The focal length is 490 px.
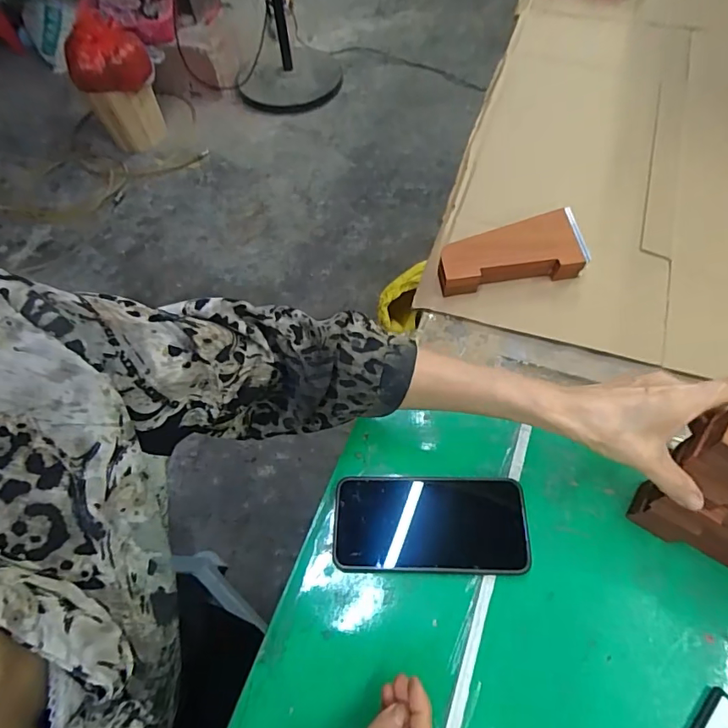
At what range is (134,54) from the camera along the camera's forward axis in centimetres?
150.3

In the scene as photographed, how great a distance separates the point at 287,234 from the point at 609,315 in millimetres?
1202

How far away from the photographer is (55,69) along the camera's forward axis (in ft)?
6.76

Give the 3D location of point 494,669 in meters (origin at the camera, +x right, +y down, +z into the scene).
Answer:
(0.101, 0.236, 0.375)

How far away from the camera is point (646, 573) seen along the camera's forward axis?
15.59 inches

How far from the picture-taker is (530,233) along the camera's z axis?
1.765ft

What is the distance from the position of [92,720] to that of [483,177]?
0.65 metres

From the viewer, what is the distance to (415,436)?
0.46m

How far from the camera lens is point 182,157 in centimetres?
181.4

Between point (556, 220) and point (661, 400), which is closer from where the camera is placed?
point (661, 400)

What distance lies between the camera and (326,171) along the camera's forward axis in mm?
1672

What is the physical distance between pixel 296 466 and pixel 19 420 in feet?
3.18

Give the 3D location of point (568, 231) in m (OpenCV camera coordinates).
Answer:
(0.225, -0.146, 0.534)

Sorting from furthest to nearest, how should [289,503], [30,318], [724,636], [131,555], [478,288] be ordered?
[289,503], [478,288], [724,636], [131,555], [30,318]

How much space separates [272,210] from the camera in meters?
1.59

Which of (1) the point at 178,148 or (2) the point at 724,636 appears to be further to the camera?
(1) the point at 178,148

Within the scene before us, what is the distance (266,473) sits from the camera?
1.15m

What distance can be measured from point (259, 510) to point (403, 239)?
35.73 inches

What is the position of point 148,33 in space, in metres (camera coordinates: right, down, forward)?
(-0.791, -1.213, 1.781)

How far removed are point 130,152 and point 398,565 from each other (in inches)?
74.71

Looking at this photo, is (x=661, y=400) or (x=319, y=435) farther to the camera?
(x=319, y=435)

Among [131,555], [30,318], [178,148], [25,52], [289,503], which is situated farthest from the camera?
[25,52]

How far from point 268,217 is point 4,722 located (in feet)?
4.96
